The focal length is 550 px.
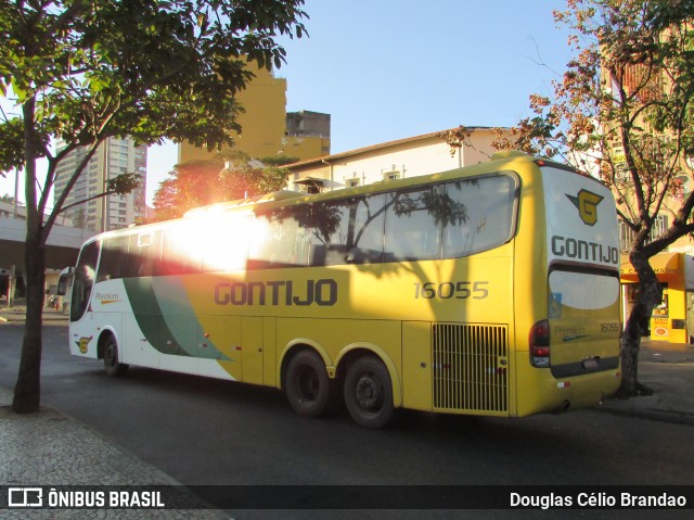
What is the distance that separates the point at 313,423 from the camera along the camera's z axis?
767 centimetres

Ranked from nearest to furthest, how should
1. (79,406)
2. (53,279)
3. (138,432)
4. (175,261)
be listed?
(138,432), (79,406), (175,261), (53,279)

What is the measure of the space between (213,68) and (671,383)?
34.1 ft

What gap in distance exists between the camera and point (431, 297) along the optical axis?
6625 millimetres

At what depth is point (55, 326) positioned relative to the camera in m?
29.6

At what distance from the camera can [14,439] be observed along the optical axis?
20.5 feet

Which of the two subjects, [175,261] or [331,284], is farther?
[175,261]

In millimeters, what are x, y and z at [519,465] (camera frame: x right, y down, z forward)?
(1859, 2203, 5902)

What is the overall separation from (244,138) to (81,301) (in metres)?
53.4

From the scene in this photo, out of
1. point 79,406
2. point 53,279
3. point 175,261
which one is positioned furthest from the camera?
point 53,279

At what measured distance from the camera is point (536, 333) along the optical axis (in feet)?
19.0

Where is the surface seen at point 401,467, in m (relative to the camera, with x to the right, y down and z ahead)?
(0.57, 2.16, 5.72)

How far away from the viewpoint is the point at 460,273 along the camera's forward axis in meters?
6.37

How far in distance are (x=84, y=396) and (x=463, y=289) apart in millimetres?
7230

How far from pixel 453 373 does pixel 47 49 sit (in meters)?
7.16

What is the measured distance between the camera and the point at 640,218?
9.80 meters

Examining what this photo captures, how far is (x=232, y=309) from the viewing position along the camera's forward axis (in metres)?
9.31

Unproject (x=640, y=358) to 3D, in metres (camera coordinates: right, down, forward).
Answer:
(8.13, 2.74, 15.22)

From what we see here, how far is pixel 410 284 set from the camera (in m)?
6.88

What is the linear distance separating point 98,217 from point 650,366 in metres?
52.3

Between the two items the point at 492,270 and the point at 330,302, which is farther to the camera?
the point at 330,302

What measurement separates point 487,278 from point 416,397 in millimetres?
1708
